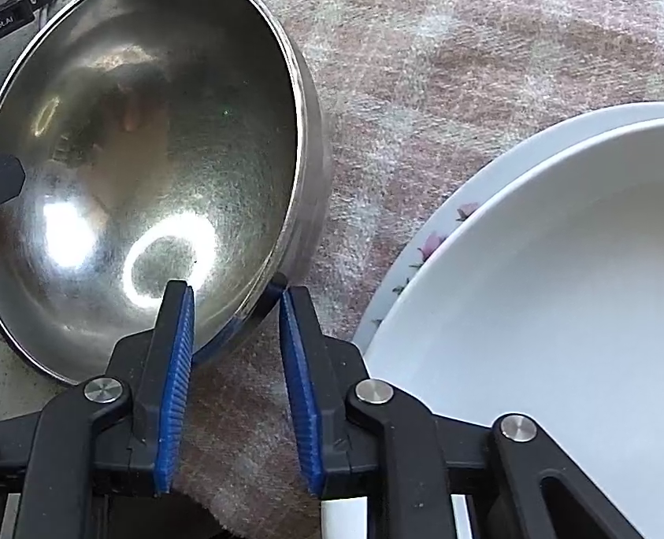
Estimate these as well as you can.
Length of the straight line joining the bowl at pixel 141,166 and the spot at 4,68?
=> My estimate is 27 cm.
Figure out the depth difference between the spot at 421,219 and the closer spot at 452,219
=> 3 cm, approximately.
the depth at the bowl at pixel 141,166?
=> Roughly 17 cm.
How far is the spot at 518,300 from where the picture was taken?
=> Close to 12 cm.
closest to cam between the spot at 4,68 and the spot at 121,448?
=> The spot at 121,448 is closer to the camera.
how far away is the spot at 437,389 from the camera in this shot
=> About 13 cm from the camera.
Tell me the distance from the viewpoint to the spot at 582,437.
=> Looks like 14 cm.
